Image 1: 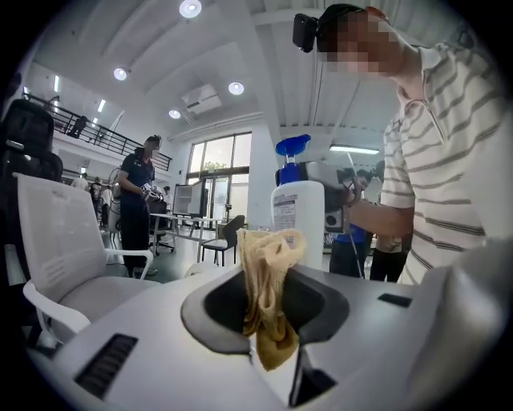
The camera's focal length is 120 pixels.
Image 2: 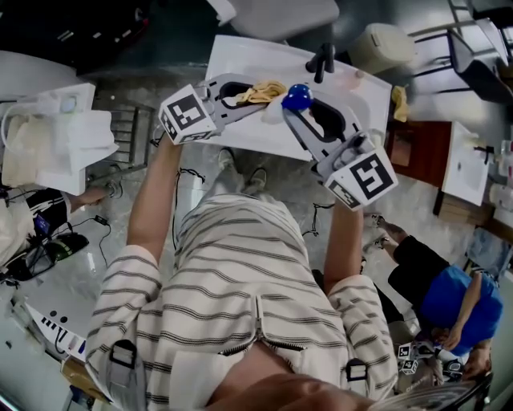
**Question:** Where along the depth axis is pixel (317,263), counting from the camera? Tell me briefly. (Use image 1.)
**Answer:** About 0.10 meters.

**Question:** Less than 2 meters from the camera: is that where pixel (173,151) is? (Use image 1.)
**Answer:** no

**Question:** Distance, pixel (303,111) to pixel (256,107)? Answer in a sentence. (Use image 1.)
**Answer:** It's about 3.40 meters.

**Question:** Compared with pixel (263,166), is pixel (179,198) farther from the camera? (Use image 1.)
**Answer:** no

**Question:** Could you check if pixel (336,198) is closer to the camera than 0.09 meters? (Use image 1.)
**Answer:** no

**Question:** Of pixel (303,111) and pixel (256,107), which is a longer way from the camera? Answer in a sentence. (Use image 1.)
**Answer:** Pixel (256,107) is further away.

